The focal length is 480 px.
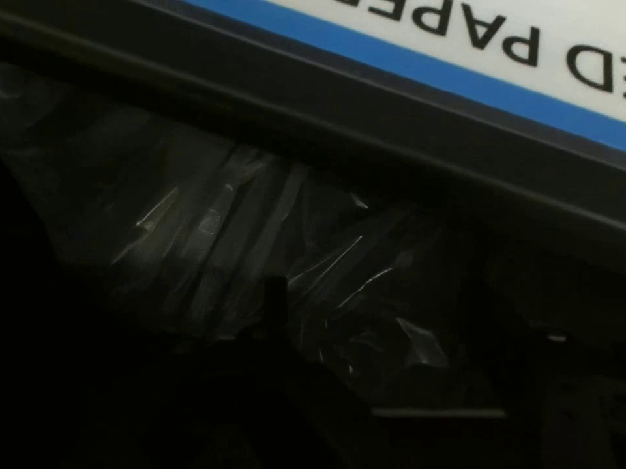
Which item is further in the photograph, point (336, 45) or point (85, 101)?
point (85, 101)

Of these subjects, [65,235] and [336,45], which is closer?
[336,45]

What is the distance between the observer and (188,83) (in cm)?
12.2

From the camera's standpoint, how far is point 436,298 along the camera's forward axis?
0.514 meters

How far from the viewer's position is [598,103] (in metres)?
0.144

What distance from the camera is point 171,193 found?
15.31 inches

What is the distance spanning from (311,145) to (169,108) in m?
0.041

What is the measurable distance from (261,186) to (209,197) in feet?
0.216

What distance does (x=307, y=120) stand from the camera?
12.4 cm

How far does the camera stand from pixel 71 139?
234 mm

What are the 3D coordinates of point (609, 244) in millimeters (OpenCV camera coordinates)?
(78, 3, 130)

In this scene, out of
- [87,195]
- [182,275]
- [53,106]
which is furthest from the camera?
[182,275]

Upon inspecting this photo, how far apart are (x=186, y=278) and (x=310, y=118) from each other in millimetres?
371

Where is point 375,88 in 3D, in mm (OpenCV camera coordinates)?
(17, -39, 131)

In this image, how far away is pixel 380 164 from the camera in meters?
0.127

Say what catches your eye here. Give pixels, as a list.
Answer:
- creased clear liner (232, 235)

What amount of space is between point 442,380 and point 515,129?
15.82 inches

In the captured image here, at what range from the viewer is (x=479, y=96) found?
13.6cm
